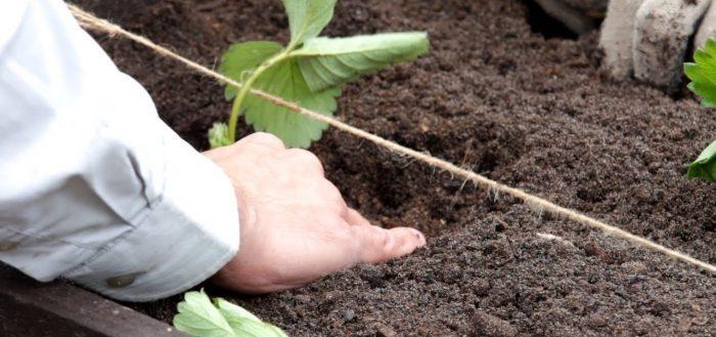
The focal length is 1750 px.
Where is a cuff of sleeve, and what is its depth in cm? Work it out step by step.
Location: (171, 234)
Edges: (114, 297), (224, 174)
Span in the image = √((224 - 114)² + (297 - 174)²) = 165 px
Real span ≈ 9.5 cm
Distance from the camera = focal length × real span / span in the image = 1750 × 9.5 / 165 = 100.8 cm
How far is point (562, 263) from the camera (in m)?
1.05
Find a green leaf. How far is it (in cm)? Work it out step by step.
Location: (355, 55)
Edges: (300, 67), (428, 42)
Span in the image = √((428 - 300)² + (67 - 42)²) = 130 px
Real span ≈ 9.3 cm
Distance from the camera = focal length × real span / span in the image = 1750 × 9.3 / 130 = 125.2 cm
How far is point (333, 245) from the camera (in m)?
1.10
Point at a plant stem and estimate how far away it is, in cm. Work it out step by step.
Location: (248, 88)
Edges: (229, 138), (285, 48)
Span in the image = √((285 - 229)² + (138 - 48)²) = 106 px
Real span ≈ 7.6 cm
Distance from the camera = focal length × real span / span in the image = 1750 × 7.6 / 106 = 125.5 cm
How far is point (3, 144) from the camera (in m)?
0.93
